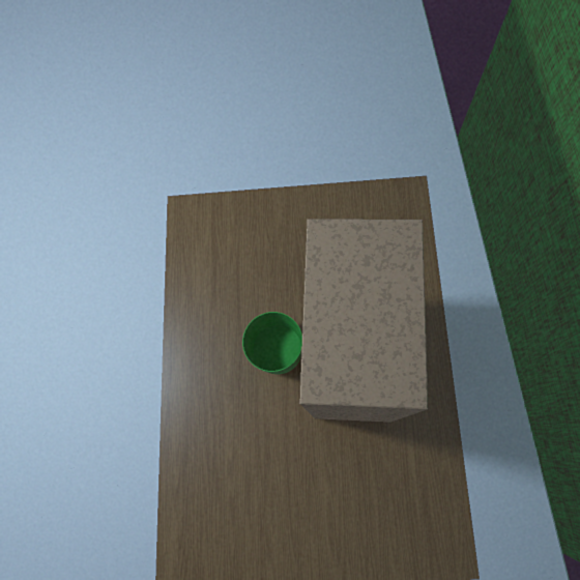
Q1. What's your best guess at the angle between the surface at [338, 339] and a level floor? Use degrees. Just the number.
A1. 0

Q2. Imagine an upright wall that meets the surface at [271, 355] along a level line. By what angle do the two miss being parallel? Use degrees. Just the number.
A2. 90

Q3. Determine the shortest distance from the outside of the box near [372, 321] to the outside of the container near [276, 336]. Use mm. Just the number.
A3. 13

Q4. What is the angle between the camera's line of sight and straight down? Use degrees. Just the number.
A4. 17

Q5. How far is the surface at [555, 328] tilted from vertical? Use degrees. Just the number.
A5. 0

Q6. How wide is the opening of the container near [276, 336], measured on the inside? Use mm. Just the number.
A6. 64

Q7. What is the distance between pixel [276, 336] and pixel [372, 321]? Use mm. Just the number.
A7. 263

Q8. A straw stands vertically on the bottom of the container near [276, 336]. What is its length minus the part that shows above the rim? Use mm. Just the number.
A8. 49

